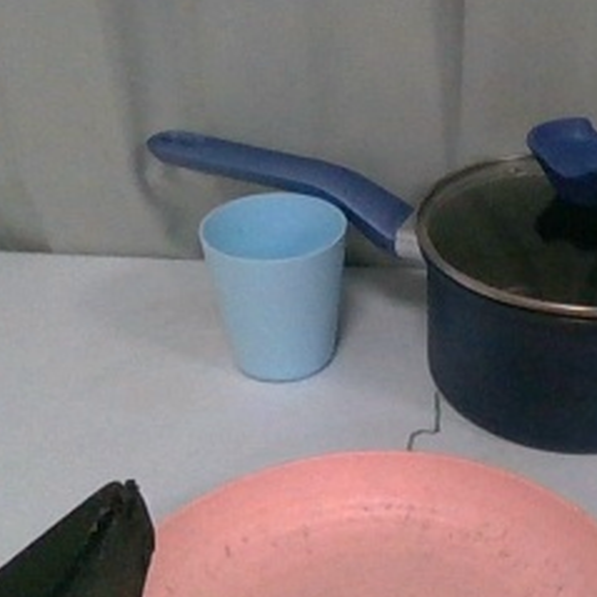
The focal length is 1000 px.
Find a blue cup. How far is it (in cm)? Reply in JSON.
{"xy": [281, 228], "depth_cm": 56.2}
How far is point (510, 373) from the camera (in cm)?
49.2
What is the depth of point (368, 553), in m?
0.439
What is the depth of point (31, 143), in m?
0.594
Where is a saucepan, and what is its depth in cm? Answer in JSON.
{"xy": [585, 231], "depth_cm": 50.8}
